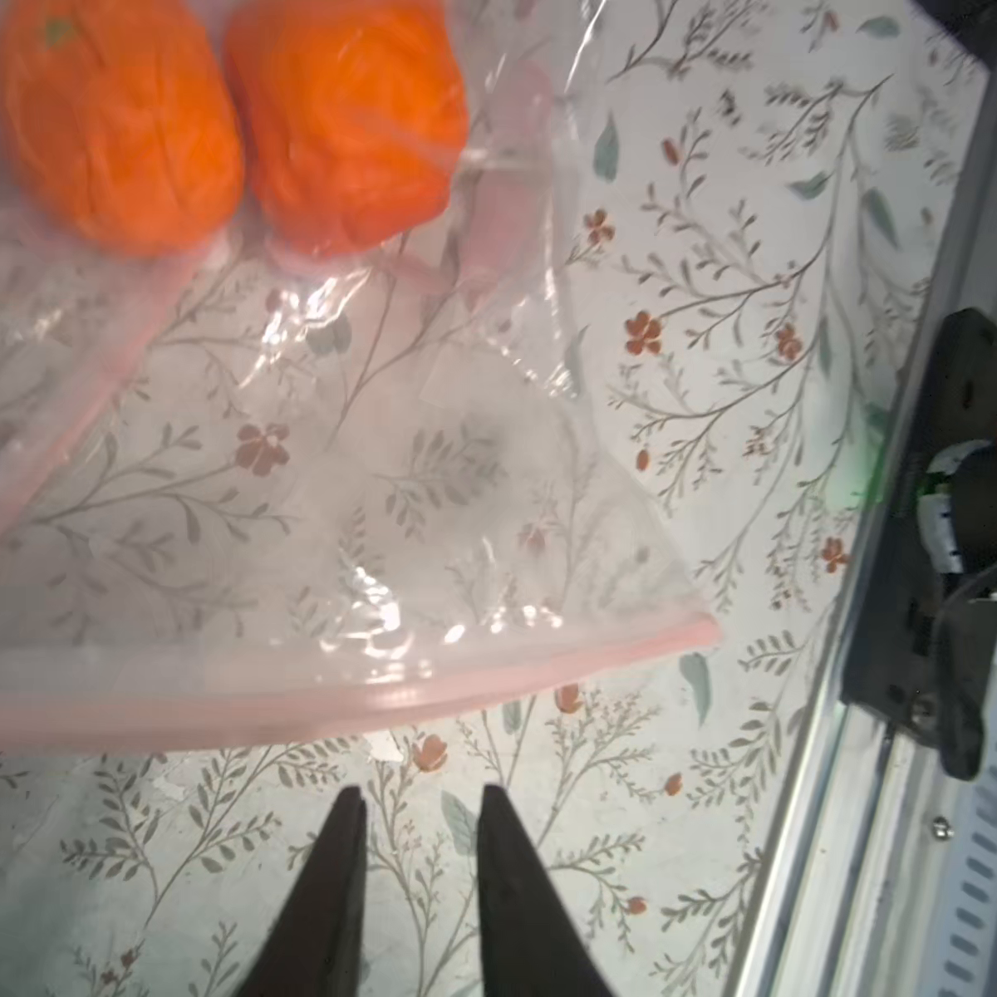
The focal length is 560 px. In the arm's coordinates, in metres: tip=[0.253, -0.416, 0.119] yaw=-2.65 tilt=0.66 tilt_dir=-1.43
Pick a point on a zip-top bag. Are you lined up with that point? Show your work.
Zip-top bag: at (225, 517)
Spot straight below the gripper: (341, 699)
Offset right in the picture ≈ -0.040 m
Offset up in the picture ≈ 0.057 m
Picture right, in the arm's axes = (cos(yaw), sin(yaw)) = (cos(-2.65), sin(-2.65)) = (-0.882, -0.472)
Picture up, in the arm's axes = (-sin(yaw), cos(yaw)) = (0.472, -0.882)
Move = offset right * picture right + offset up * picture up = -0.040 * (-0.882, -0.472) + 0.057 * (0.472, -0.882) = (0.062, -0.031) m
New position = tip + move = (0.253, -0.416) + (0.062, -0.031) = (0.315, -0.447) m
Length of the move = sqrt(0.062^2 + (-0.031)^2) = 0.069 m
Lined up (within 0.02 m)? 0.069 >= 0.02, so no
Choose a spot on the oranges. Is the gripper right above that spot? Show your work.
Oranges: at (122, 130)
Spot straight below the gripper: (341, 699)
Offset right in the picture ≈ -0.063 m
Offset up in the picture ≈ 0.138 m
Picture right, in the arm's axes = (cos(yaw), sin(yaw)) = (cos(-2.65), sin(-2.65)) = (-0.882, -0.472)
Picture up, in the arm's axes = (-sin(yaw), cos(yaw)) = (0.472, -0.882)
Move = offset right * picture right + offset up * picture up = -0.063 * (-0.882, -0.472) + 0.138 * (0.472, -0.882) = (0.121, -0.092) m
New position = tip + move = (0.253, -0.416) + (0.121, -0.092) = (0.374, -0.508) m
Length of the move = sqrt(0.121^2 + (-0.092)^2) = 0.152 m
Lined up (within 0.02 m)? 0.152 >= 0.02, so no
